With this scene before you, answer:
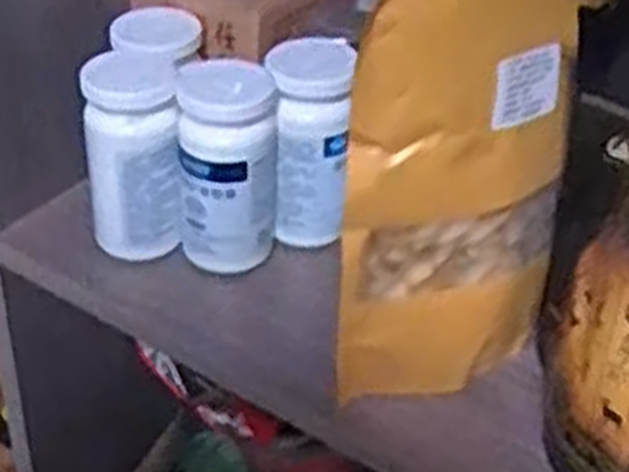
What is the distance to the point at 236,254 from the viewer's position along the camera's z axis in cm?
61.1

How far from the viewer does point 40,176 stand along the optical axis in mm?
693

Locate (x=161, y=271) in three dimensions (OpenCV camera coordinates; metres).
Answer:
(-0.086, 0.020, 0.629)

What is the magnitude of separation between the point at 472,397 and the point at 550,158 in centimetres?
12.2

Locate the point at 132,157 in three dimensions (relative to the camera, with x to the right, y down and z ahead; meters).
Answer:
(-0.094, -0.041, 0.580)

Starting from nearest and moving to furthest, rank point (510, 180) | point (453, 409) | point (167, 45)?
1. point (510, 180)
2. point (453, 409)
3. point (167, 45)

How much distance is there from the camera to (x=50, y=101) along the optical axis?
2.214 feet

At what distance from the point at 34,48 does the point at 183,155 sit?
0.441 feet

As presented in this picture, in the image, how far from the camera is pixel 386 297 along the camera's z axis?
51.0 centimetres

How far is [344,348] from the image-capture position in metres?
0.517

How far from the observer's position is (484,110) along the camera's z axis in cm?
46.2

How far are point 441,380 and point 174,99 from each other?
0.637ft

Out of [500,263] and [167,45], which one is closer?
[500,263]

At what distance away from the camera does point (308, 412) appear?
542mm

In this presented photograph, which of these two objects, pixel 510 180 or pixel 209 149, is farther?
pixel 209 149

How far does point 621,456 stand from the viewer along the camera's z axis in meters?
0.458

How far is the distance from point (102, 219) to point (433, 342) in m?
0.193

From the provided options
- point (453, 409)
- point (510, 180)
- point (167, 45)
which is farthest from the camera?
point (167, 45)

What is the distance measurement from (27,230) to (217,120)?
15.2 cm

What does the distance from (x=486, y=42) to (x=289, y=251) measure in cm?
21.0

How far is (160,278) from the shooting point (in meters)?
0.630

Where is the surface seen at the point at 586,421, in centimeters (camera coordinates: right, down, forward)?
(11.1, 7.6, 46.5)
